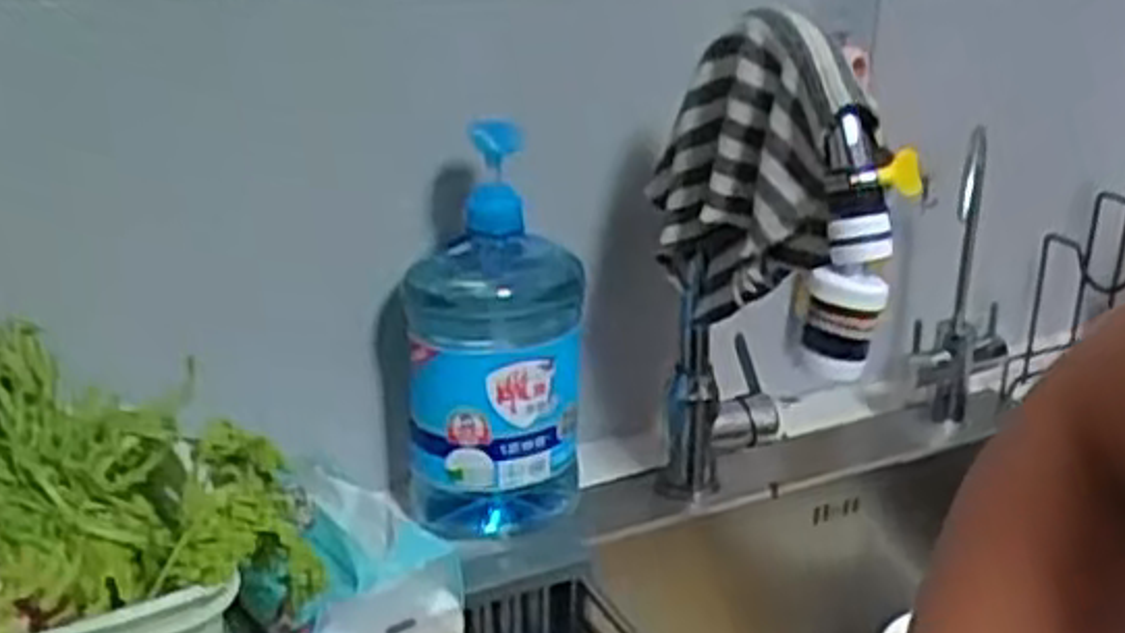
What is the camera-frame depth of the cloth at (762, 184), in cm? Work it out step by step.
Opposite edges: (816, 24), (699, 319)
Real size across the view ≈ 18.6 cm
Size in the image = sqrt((816 - 699)^2 + (319 - 24)^2) = 317 px
Focal length ≈ 1270 px
Depth = focal length * real size / size in the image = 1270 * 18.6 / 317 = 74.5 cm
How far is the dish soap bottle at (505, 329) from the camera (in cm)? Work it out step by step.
Opposite edges: (492, 118), (492, 537)
Real size across the view ≈ 27.0 cm
Size in the image = 537 - 118 = 419 px
Depth = focal length * real size / size in the image = 1270 * 27.0 / 419 = 81.8 cm
